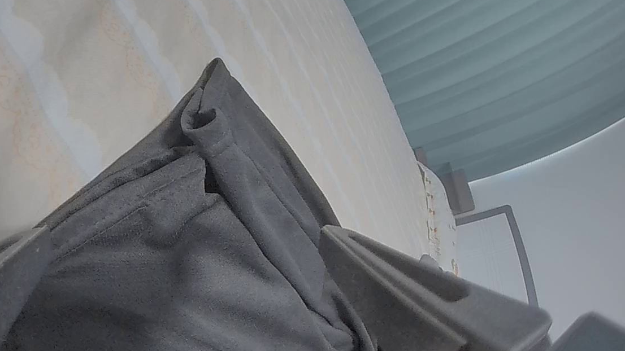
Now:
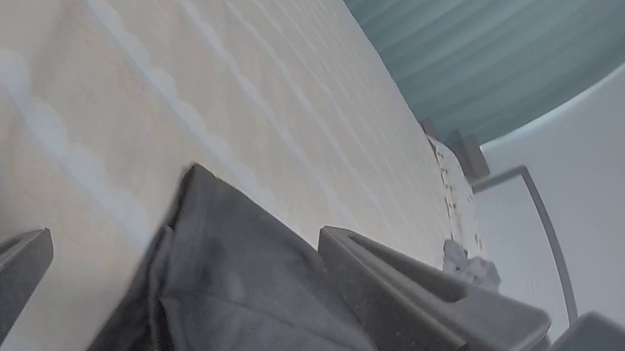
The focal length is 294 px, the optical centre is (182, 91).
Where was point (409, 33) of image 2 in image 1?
[412, 60]
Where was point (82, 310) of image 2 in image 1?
[126, 124]
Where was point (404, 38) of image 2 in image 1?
[407, 65]
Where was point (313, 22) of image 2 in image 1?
[319, 20]
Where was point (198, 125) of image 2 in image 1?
[219, 45]
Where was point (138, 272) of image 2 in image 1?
[167, 117]
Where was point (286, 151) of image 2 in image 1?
[283, 95]
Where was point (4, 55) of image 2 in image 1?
out of view
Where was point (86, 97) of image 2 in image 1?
out of view
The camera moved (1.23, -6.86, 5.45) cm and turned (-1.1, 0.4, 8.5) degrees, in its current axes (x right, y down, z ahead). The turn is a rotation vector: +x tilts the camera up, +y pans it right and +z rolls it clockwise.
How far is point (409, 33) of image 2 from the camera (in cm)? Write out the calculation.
In image 1: (412, 60)
Lens distortion: too large to triangulate
Depth ≈ 127.3 cm
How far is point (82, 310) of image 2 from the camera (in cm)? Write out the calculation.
In image 1: (126, 124)
Lens distortion: too large to triangulate
Depth ≈ 9.7 cm
